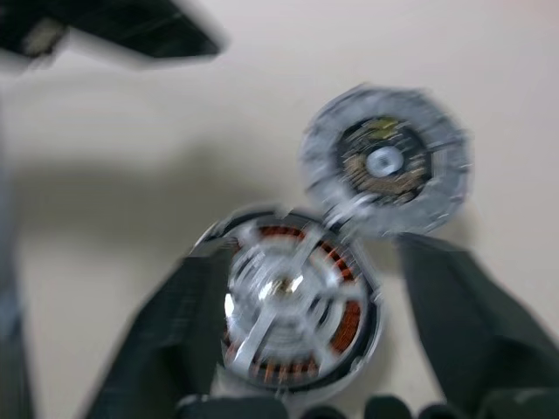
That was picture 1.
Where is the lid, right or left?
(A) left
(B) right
B
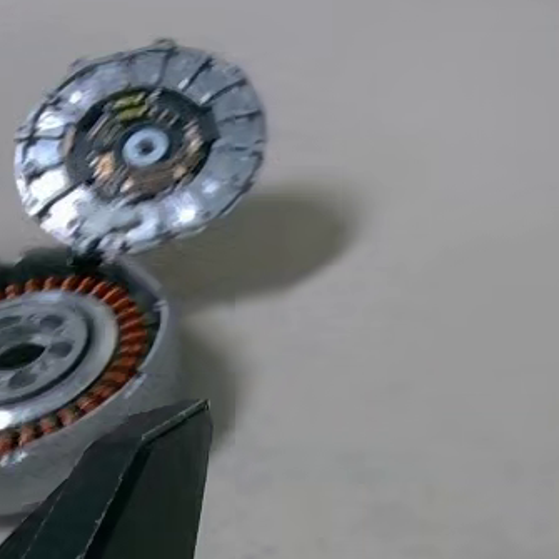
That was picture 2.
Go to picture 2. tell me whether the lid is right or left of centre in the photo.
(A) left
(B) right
A
